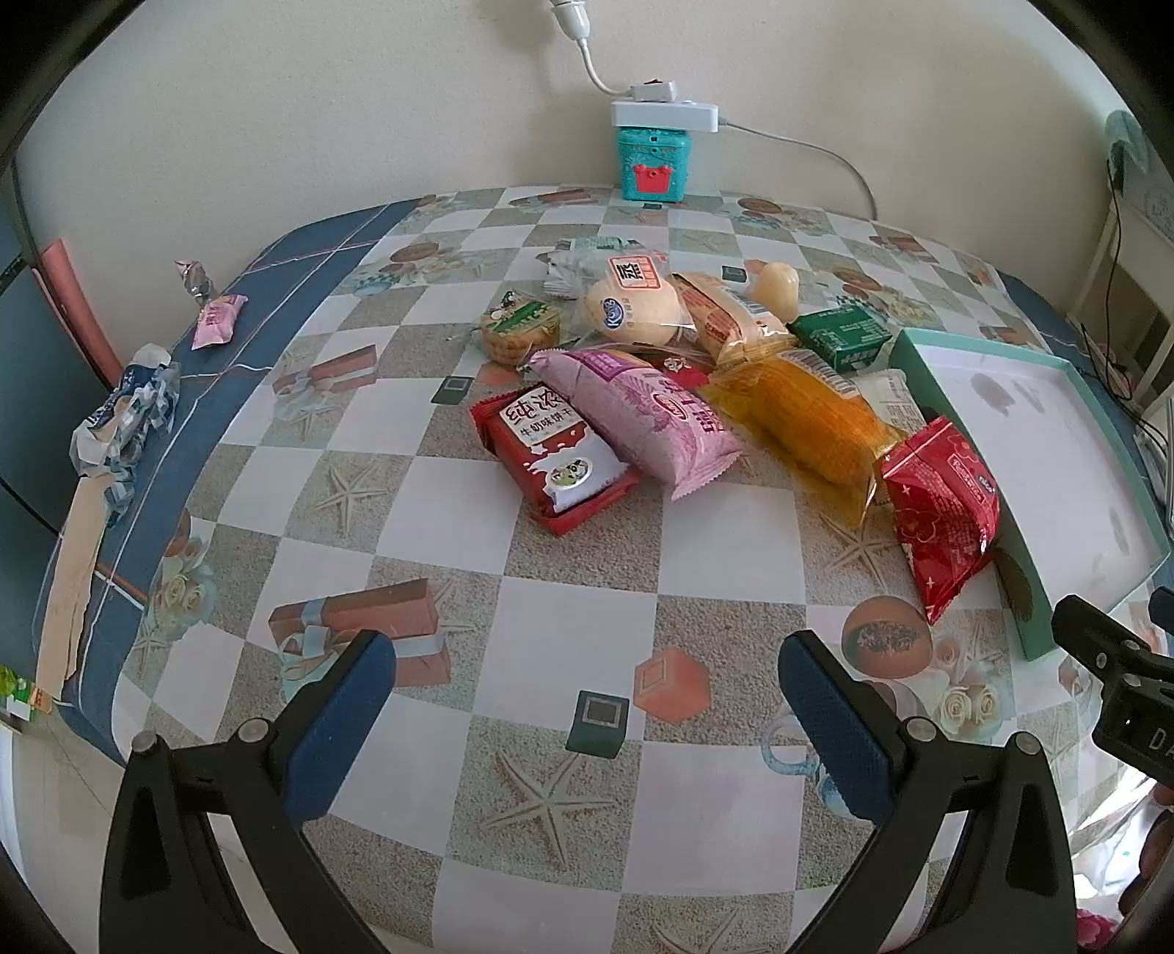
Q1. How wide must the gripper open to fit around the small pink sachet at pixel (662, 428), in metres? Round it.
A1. 0.04 m

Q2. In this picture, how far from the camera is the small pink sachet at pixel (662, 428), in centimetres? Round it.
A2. 18 cm

